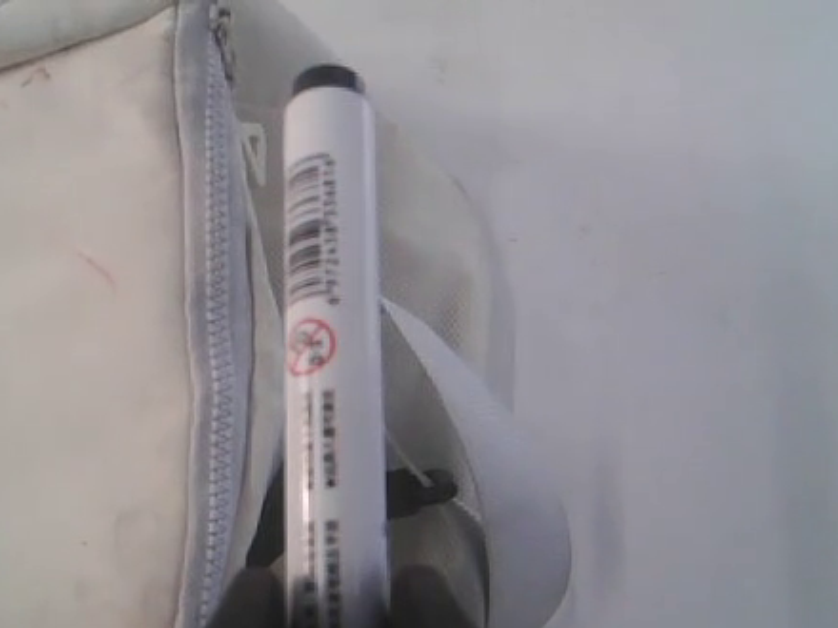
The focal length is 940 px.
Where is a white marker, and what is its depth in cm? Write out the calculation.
Pixel: (338, 571)
Opposite edges: (287, 416), (381, 415)
Size in pixels = sqrt((381 - 287)^2 + (416 - 415)^2) = 94 px
True size ≈ 1.1 cm
Distance from the camera = focal length * true size / size in pixels = 940 * 1.1 / 94 = 11.0 cm
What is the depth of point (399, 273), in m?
0.364
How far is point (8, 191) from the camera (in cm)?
29.6
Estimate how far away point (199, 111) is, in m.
0.285
